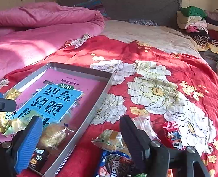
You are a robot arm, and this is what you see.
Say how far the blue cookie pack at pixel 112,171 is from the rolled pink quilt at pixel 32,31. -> 77.6 cm
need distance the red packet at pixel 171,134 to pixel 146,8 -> 198.8 cm
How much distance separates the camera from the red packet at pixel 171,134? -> 21.0 cm
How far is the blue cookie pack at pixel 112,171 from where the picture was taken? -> 17.0 cm
